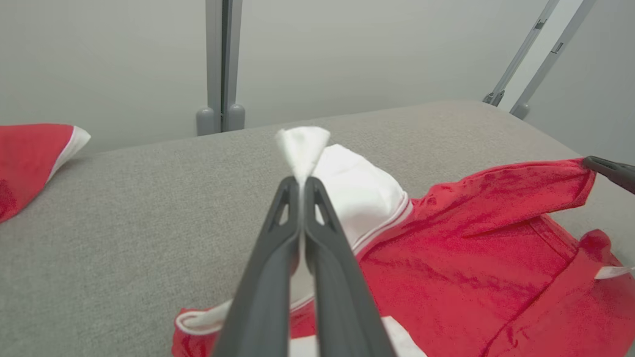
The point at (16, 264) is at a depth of 8 in.
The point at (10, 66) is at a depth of 17 in.
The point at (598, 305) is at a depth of 11 in.
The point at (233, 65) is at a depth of 24 in.
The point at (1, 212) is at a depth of 9 in.
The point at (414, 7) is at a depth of 28 in.
